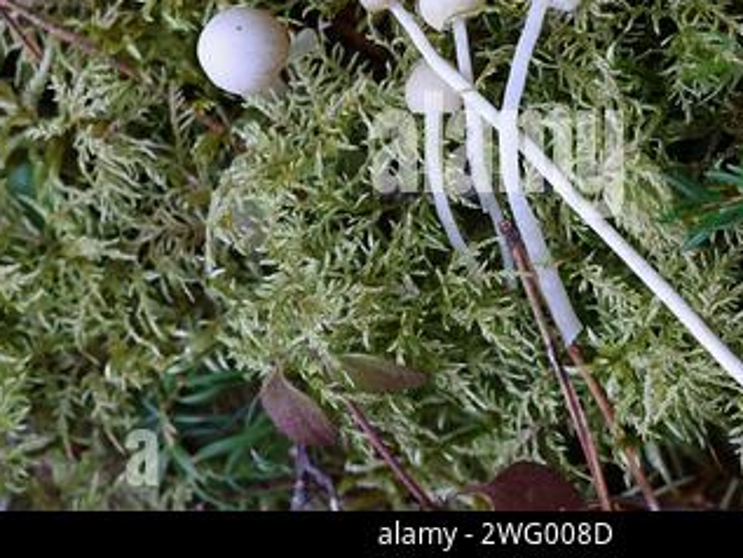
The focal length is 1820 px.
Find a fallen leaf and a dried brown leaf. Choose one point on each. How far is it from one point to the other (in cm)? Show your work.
Fallen leaf: pixel (530, 491), depth ≈ 22.0 cm
Dried brown leaf: pixel (296, 413), depth ≈ 22.6 cm
Difference across the image ≈ 3.0 cm
Depth difference = 22.6 - 22.0 = 0.6 cm
Distance = √(difference across the image² + depth difference²) = √(3.0² + 0.6²) = 3.1 cm
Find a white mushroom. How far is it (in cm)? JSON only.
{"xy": [636, 263], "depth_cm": 21.9}
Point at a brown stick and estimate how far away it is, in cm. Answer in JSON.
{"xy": [556, 364], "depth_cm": 22.6}
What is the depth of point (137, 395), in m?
0.257
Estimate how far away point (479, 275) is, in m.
0.230
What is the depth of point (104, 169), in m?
0.242
